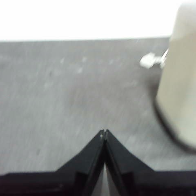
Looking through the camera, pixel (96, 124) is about 32 cm away.
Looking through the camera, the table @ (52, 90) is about 41 cm away.
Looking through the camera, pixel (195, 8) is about 22 cm away.
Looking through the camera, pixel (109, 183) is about 11 cm away.
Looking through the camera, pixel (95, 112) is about 35 cm away.
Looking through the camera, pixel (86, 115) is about 34 cm away.
